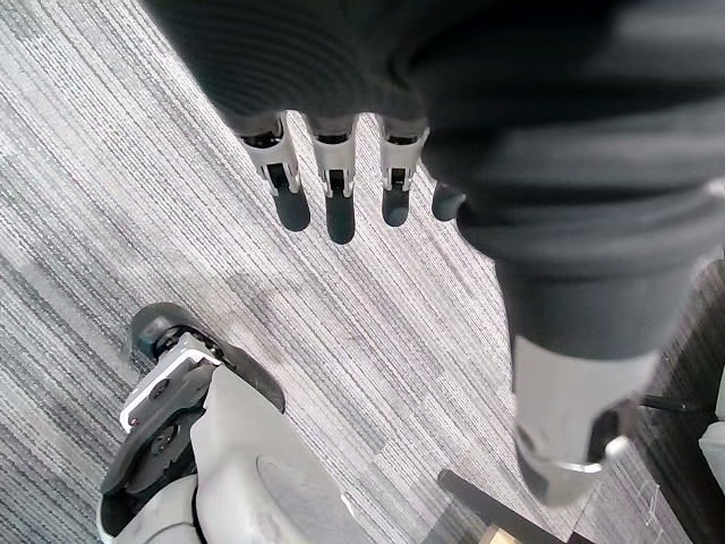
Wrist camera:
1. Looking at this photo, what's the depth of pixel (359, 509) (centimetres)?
42.7 cm
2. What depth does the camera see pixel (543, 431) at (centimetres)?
6.8 cm
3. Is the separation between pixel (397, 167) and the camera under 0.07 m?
no
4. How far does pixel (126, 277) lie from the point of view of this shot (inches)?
14.2 in
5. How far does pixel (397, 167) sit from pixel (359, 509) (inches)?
17.2 in
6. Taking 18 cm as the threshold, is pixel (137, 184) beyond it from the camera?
yes
